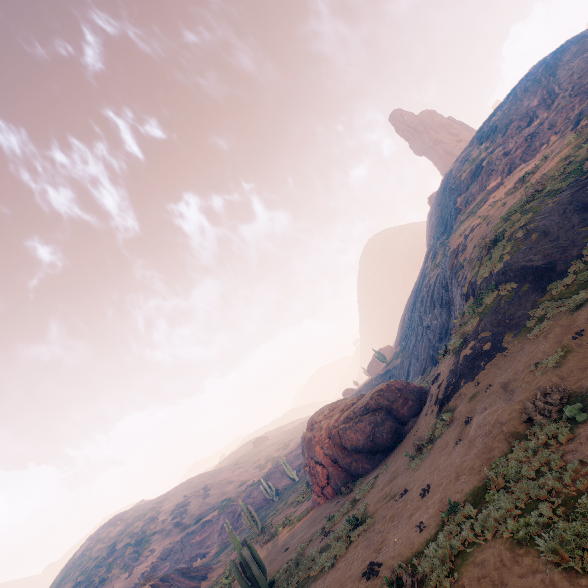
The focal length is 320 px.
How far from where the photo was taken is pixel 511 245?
19.2 meters

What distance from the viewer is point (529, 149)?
37949 mm

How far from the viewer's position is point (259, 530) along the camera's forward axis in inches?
1271

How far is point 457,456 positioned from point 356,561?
487 cm

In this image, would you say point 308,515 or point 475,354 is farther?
point 308,515

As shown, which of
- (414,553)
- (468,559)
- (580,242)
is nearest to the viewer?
(468,559)

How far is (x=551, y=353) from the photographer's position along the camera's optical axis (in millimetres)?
11263

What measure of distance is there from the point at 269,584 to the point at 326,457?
8.36m

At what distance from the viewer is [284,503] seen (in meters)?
38.7

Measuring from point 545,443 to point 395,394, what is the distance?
1246cm

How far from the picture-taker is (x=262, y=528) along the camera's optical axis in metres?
30.5

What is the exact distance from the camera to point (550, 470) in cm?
693

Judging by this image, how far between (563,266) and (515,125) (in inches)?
1630

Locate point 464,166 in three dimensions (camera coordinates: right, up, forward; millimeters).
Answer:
(30216, 22382, 57066)

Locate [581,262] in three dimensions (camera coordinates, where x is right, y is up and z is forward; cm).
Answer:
(1312, 140, 1456)

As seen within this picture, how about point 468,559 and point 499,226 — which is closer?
point 468,559

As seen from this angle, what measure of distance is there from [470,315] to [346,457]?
1184 cm

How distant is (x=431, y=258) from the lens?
57.5 m

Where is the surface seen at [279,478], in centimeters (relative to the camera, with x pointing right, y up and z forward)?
(-260, -3419, 5815)

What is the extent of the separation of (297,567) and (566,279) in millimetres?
17537

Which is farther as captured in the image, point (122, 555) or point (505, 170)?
point (122, 555)

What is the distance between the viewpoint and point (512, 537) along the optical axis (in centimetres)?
608

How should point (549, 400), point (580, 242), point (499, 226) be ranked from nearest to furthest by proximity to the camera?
point (549, 400) → point (580, 242) → point (499, 226)
